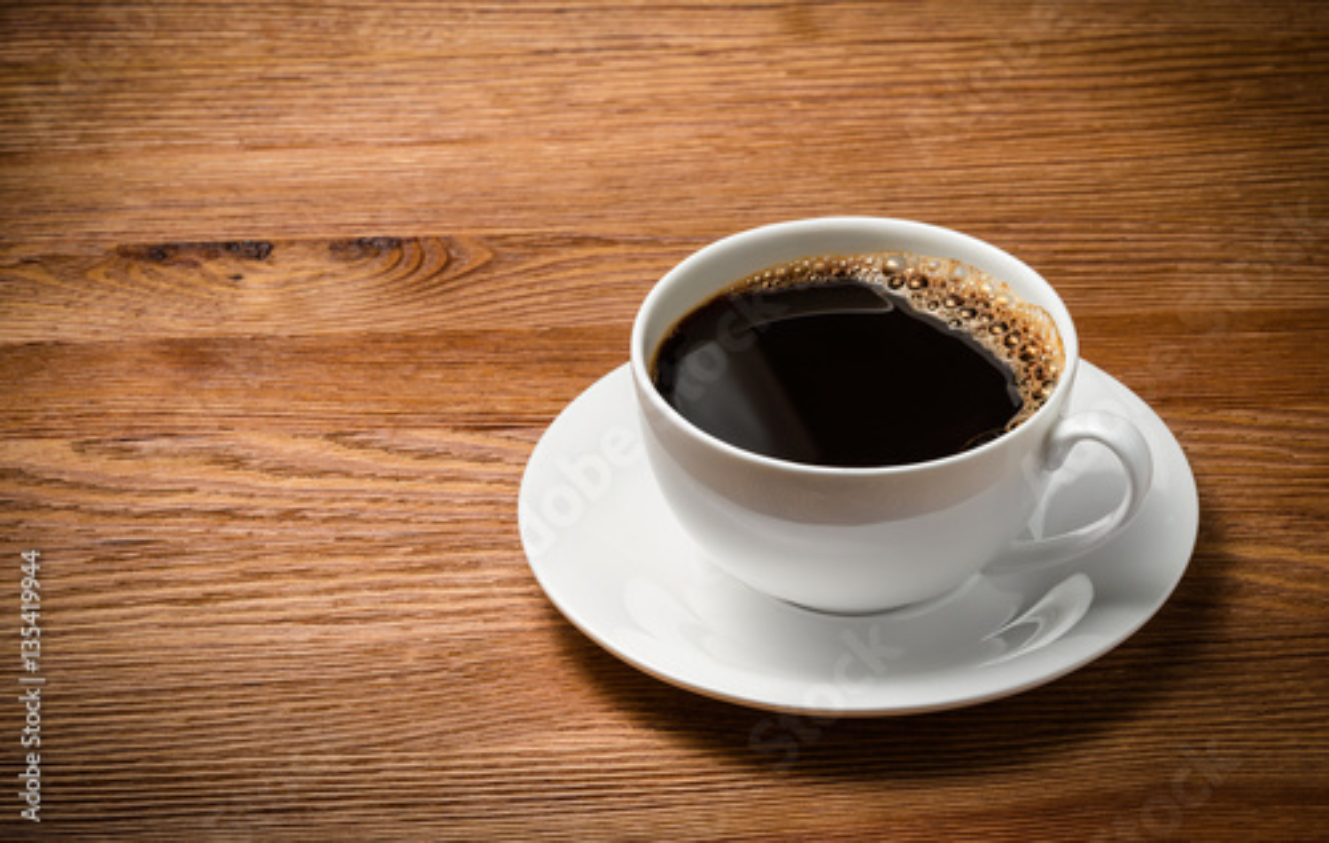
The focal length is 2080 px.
[request] Is the white ceramic cup at pixel 870,506 more than 4.9 centimeters in width?
[reply] Yes.
[request] The cup rim at pixel 843,222 length? Give it in cm. Leave out the unit.
[reply] 9.6
[request] I need the length of the white saucer at pixel 812,650. Give it in cm. Leave out the unit.
[reply] 13.7
[request] What's nearer the camera in this picture, the cup rim at pixel 843,222 or the white ceramic cup at pixel 870,506?
[reply] white ceramic cup
